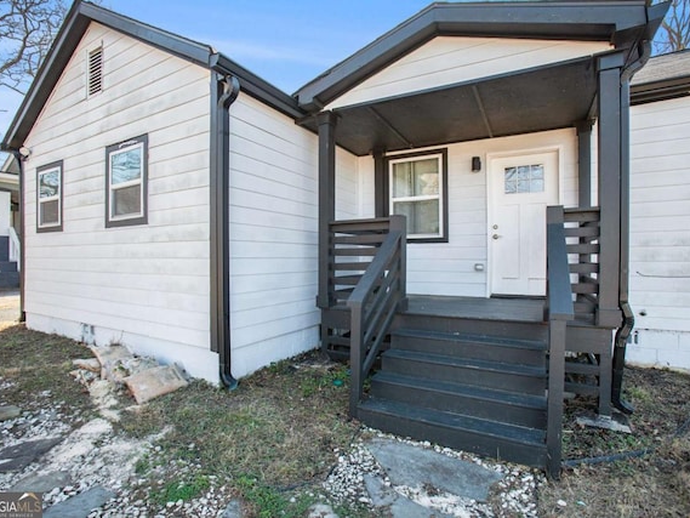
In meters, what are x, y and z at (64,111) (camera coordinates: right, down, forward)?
(-4.09, -2.16, 5.48)

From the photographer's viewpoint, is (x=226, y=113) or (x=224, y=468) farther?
(x=226, y=113)

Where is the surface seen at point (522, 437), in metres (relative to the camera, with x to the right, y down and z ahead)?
(1.13, 1.14, 2.34)

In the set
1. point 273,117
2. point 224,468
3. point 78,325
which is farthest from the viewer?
point 78,325

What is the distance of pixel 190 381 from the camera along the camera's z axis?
3706mm

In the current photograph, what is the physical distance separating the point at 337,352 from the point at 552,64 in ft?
11.5

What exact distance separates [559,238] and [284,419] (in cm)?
252

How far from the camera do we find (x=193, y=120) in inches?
148

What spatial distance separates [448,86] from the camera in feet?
11.5

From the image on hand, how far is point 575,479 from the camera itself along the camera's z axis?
2.12 m

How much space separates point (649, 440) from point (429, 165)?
12.8 feet

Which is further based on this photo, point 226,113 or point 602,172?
point 226,113

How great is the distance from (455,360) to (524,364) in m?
0.53

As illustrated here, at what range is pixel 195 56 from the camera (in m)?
3.57

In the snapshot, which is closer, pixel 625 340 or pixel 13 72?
pixel 625 340

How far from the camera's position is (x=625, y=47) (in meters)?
2.83

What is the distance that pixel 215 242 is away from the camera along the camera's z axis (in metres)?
3.49

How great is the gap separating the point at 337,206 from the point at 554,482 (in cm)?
388

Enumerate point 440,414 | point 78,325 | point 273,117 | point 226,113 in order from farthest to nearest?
point 78,325 > point 273,117 > point 226,113 > point 440,414

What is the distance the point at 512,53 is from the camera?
10.6ft

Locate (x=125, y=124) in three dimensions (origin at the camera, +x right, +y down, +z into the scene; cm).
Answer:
(-265, -162, 451)

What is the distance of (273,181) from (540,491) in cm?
354

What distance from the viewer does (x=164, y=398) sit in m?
3.33
